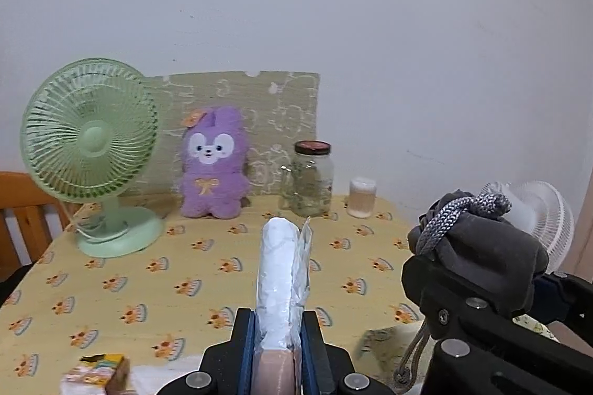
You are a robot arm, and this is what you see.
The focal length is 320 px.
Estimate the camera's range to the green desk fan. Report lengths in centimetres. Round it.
37
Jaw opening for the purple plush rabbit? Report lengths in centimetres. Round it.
12
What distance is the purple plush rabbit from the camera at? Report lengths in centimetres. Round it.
59
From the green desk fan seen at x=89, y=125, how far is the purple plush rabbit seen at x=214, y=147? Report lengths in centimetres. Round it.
27
